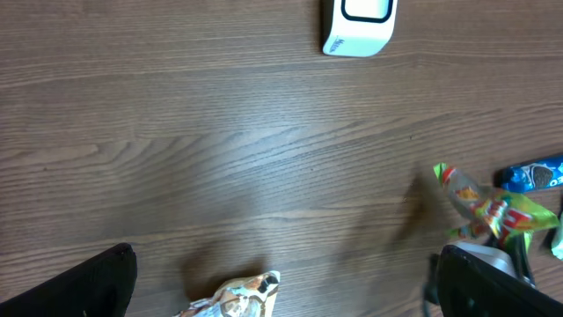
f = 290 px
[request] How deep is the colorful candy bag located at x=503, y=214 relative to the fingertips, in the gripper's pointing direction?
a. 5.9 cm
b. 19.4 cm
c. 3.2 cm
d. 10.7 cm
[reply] b
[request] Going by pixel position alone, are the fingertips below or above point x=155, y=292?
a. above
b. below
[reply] a
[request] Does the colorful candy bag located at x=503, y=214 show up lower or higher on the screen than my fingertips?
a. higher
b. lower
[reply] a
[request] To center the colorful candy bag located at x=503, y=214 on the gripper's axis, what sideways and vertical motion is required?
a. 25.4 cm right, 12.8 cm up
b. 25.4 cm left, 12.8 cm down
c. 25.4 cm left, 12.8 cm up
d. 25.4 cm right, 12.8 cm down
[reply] d
